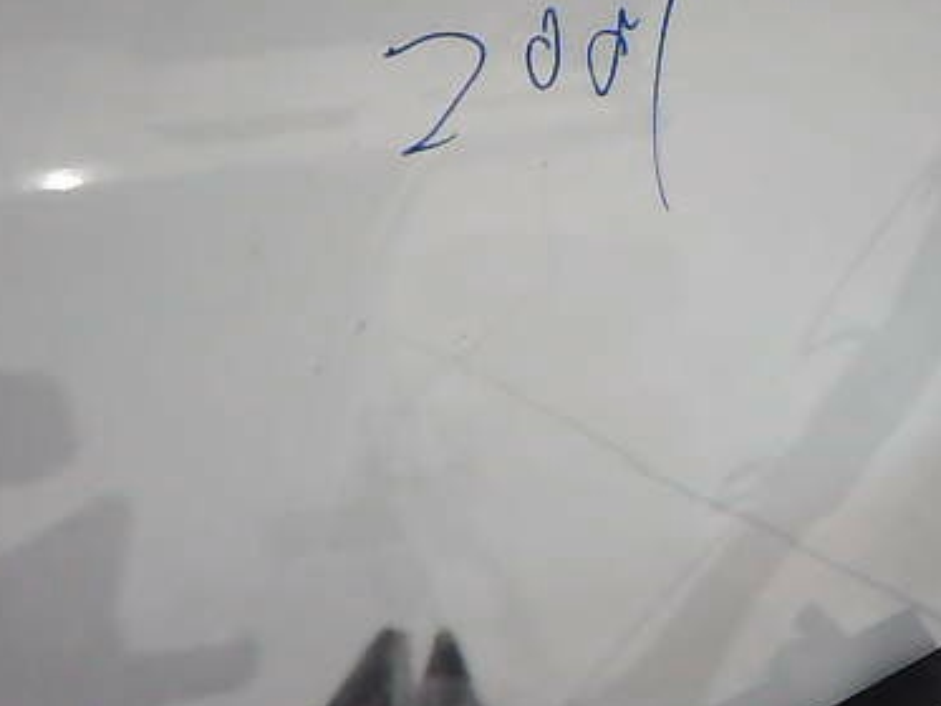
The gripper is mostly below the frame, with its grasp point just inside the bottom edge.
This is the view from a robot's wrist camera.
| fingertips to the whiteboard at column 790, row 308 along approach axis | 0.27 metres |
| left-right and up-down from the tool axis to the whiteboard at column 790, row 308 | 0.10 metres right, 0.14 metres down |
